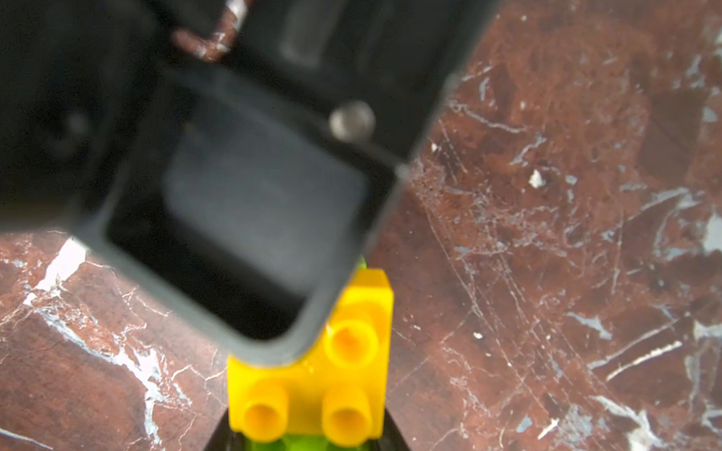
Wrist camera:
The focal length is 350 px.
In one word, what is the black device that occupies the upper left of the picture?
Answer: Gripper
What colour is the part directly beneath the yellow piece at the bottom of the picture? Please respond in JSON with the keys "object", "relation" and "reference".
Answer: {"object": "green part", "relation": "under", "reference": "yellow piece"}
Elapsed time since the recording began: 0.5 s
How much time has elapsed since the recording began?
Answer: 0.5 seconds
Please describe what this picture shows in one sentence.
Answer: A black gripper extends over a reddish-brown marbled surface with white veins, partly covering a yellow toy block with round studs that has green parts beneath it.
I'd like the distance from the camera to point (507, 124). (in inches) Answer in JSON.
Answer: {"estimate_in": 5.6}
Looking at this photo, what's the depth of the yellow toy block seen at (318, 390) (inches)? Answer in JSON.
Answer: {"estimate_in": 3.0}
